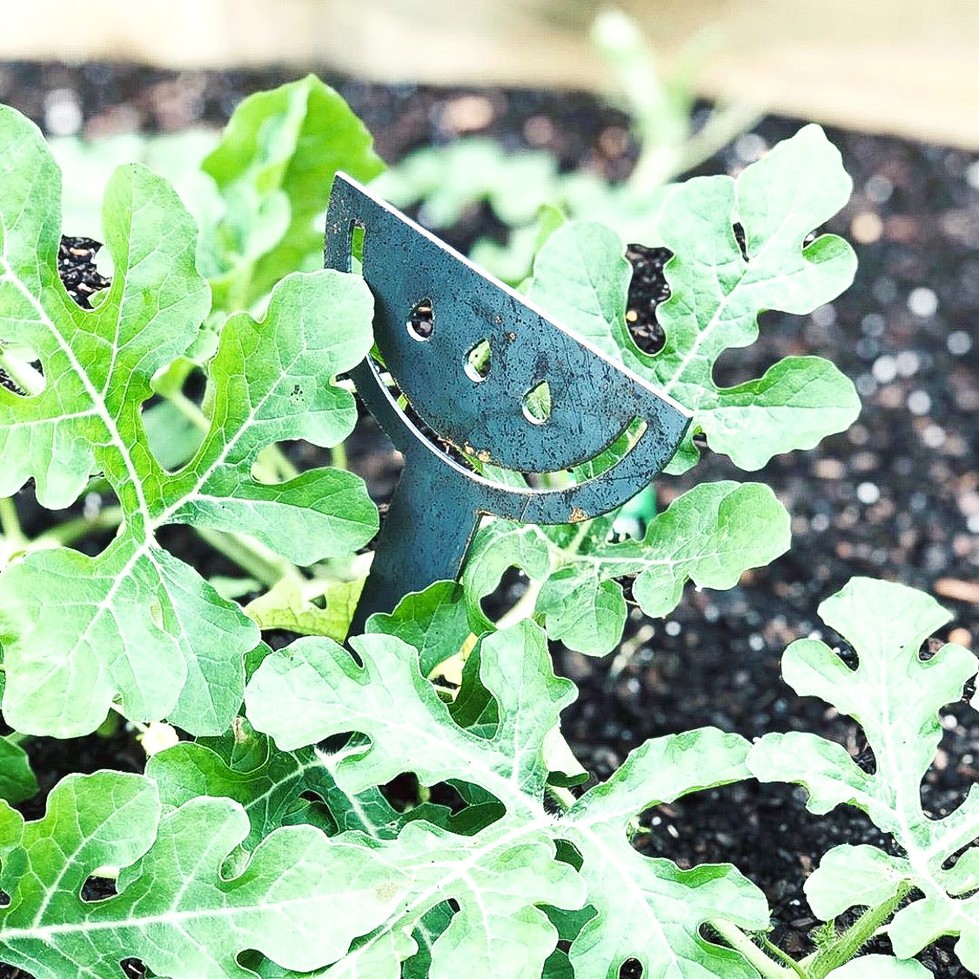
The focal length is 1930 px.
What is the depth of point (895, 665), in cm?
44.4
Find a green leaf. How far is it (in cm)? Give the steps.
Pixel: (725, 298)
Endpoints: (689, 466), (748, 166)
Size in the image = √((748 - 689)² + (466 - 166)²) = 306 px
Physical size ≈ 7.4 cm
Depth = focal length × physical size / size in the image = 1930 × 7.4 / 306 = 46.7 cm
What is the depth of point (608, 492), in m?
0.432
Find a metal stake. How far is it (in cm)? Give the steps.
Pixel: (482, 400)
Endpoints: (341, 173), (556, 522)
Size in the image = √((556 - 341)² + (522 - 173)²) = 410 px
Physical size ≈ 9.6 cm
Depth = focal length × physical size / size in the image = 1930 × 9.6 / 410 = 45.2 cm
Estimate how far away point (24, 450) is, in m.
0.436
